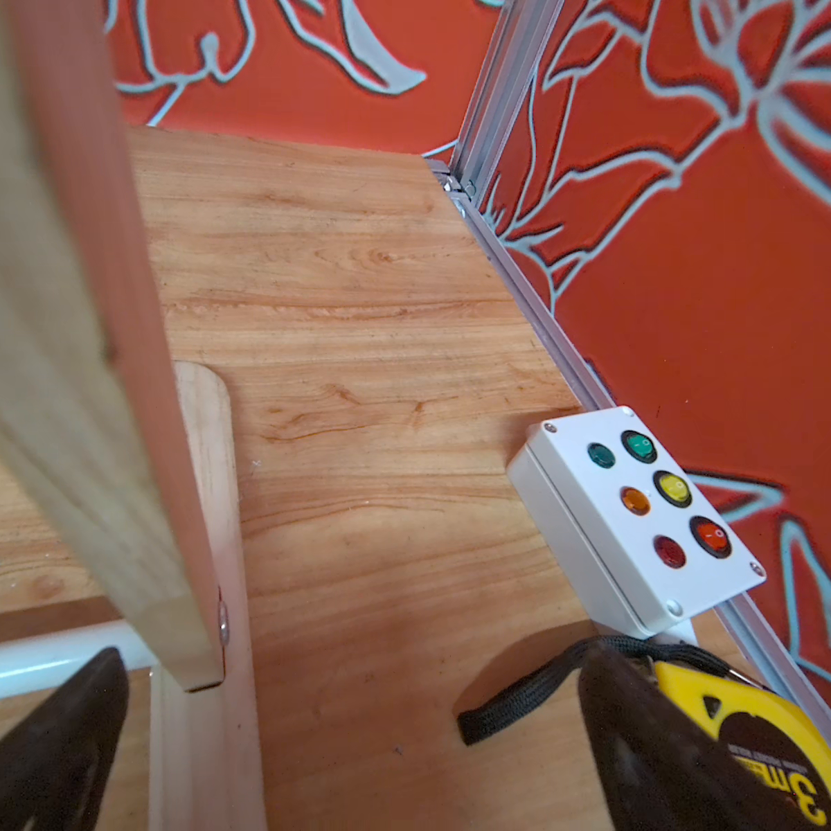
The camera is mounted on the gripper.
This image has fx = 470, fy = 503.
1. What movement along the gripper's own three axes takes its tips to the tape measure? I need it in mm. Reply in plain English.
In the tool frame, the tape measure is offset from the fingertips by 128 millimeters to the right, 67 millimeters down and 33 millimeters forward.
